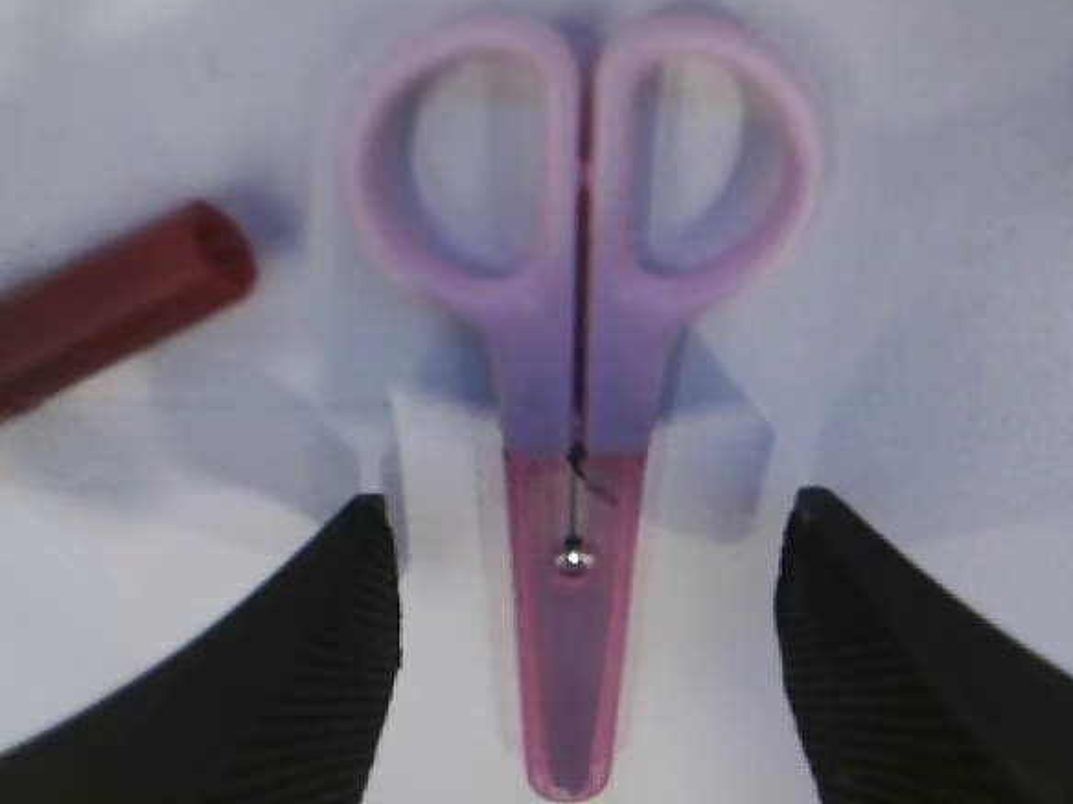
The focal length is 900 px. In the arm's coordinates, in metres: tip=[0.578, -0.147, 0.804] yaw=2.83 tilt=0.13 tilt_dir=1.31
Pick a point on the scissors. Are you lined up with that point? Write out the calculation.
Scissors: pixel (582, 326)
Where the gripper would land: (584, 509)
Offset right in the picture ≈ 0.000 m
Offset up in the picture ≈ 0.026 m
Picture right, in the arm's axes = (cos(yaw), sin(yaw)) = (cos(2.83), sin(2.83)) = (-0.952, 0.307)
Picture up, in the arm's axes = (-sin(yaw), cos(yaw)) = (-0.307, -0.952)
Move = offset right × picture right + offset up × picture up = 0.000 × (-0.952, 0.307) + 0.026 × (-0.307, -0.952) = (-0.008, -0.025) m
Goal = tip + move = (0.578, -0.147) + (-0.008, -0.025) = (0.570, -0.172) m
Length of the move = √((-0.008)² + (-0.025)²) = 0.026 m
Lined up (within 0.02 m)? 0.026 ≥ 0.02, so no
